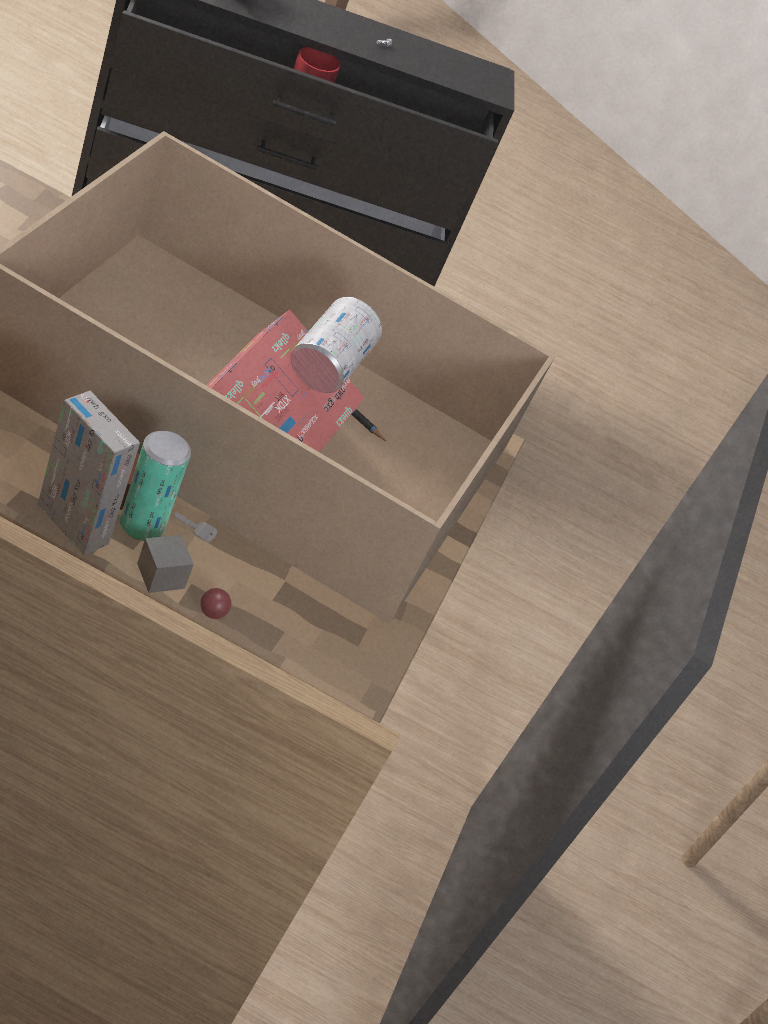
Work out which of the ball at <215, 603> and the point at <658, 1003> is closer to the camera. the ball at <215, 603>
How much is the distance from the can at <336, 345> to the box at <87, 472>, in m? 0.36 m
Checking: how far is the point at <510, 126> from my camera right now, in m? 4.28 m
